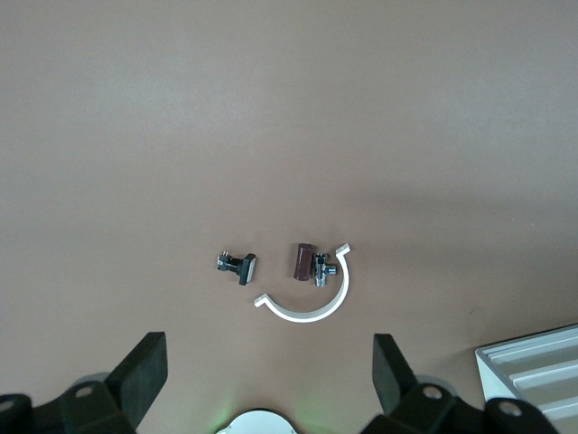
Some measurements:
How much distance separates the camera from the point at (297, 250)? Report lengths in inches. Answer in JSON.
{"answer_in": 24.7}

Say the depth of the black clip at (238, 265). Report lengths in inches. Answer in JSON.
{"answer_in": 24.3}

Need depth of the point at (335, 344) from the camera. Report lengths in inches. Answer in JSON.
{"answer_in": 26.3}

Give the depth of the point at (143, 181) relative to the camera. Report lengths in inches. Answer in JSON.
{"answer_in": 23.9}

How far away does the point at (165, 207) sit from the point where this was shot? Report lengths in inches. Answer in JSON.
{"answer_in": 24.2}

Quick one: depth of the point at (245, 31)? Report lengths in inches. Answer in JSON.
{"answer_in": 21.6}

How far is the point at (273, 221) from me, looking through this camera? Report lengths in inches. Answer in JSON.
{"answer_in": 24.3}

